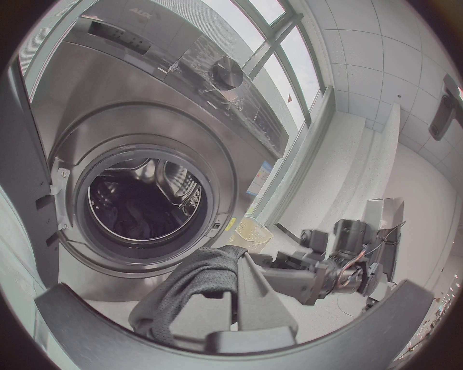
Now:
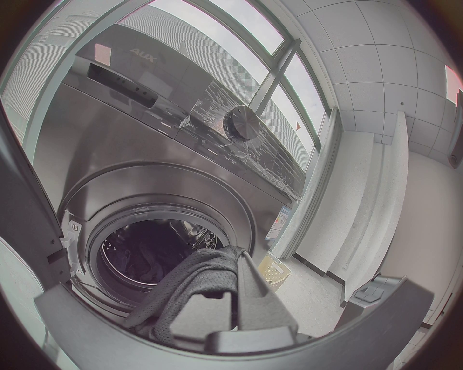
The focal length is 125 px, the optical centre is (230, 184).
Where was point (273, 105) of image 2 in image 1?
[266, 74]
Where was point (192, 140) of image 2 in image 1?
[179, 83]
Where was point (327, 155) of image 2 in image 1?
[317, 131]
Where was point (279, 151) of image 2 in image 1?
[263, 105]
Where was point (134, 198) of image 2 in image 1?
[122, 138]
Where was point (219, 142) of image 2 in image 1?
[204, 87]
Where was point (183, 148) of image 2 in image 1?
[171, 90]
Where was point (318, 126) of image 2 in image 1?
[310, 102]
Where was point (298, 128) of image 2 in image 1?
[289, 100]
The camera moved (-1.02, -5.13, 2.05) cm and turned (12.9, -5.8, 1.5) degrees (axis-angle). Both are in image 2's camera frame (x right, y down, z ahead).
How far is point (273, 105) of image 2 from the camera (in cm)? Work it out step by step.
In image 1: (266, 74)
Lens distortion: too large to triangulate
Estimated depth ~ 118.4 cm
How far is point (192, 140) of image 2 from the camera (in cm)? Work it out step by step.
In image 1: (179, 83)
Lens distortion: too large to triangulate
Estimated depth ~ 16.7 cm
